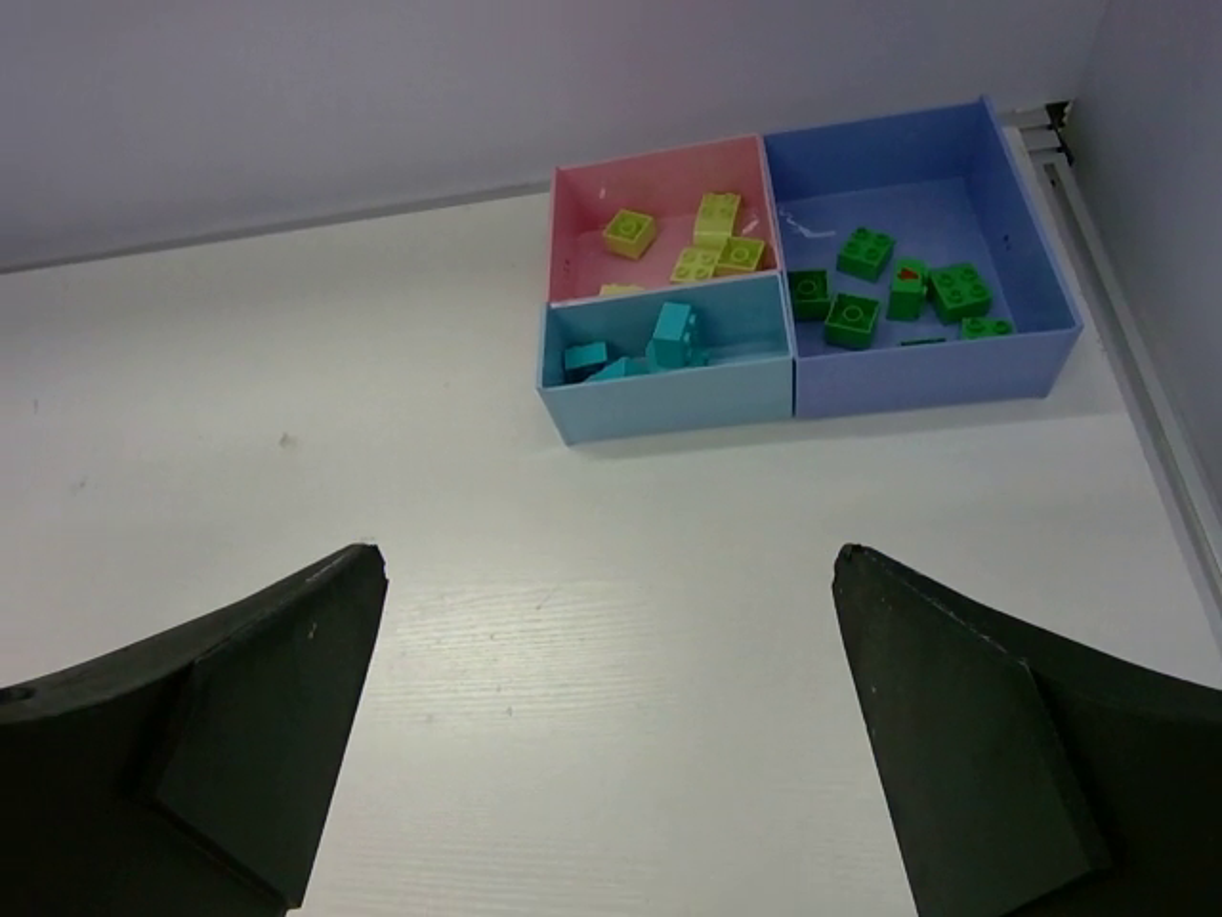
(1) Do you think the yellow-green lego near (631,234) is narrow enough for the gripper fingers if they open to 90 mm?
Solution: yes
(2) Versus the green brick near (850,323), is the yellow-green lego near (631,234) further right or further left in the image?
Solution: left
